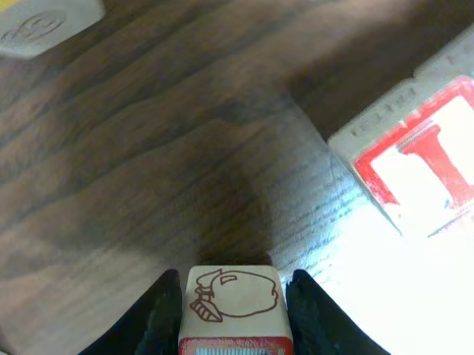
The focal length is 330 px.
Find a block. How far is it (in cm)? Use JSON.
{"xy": [234, 322], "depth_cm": 8.2}
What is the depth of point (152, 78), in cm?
10.2
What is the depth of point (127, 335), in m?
0.062
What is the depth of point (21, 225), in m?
0.118
